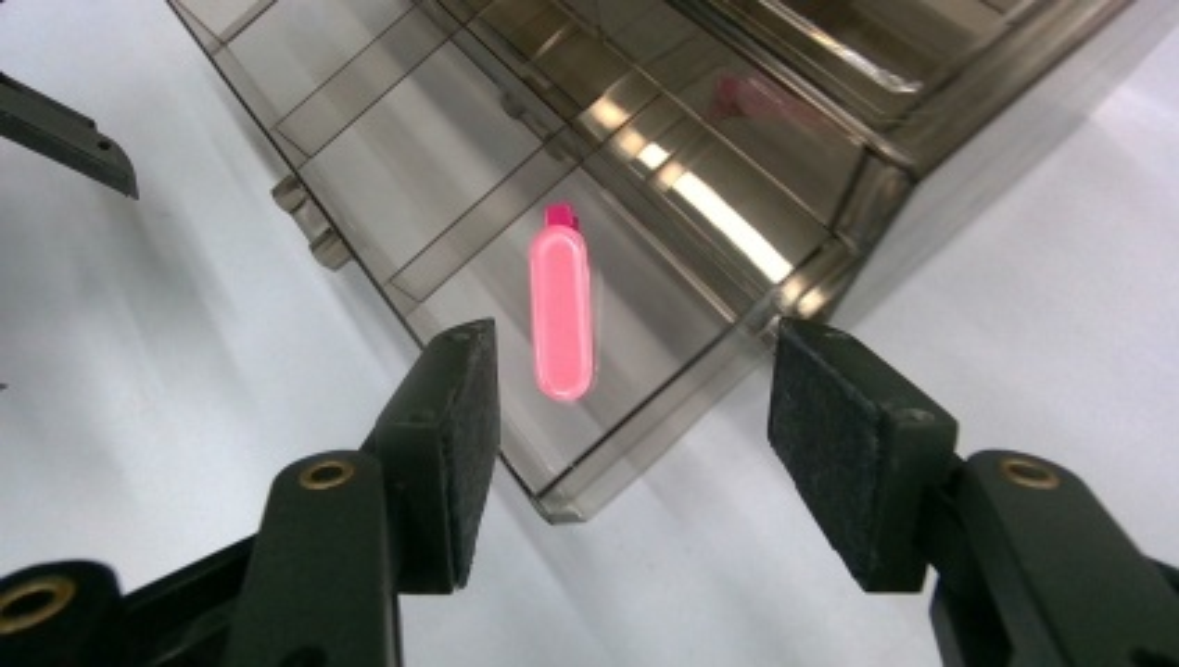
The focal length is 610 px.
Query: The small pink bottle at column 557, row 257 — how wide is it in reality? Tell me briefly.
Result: Maybe 1.5 cm.
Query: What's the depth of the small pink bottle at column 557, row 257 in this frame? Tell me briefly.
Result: Somewhere near 15.8 cm.
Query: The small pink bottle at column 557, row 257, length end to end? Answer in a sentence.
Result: My estimate is 5.2 cm.
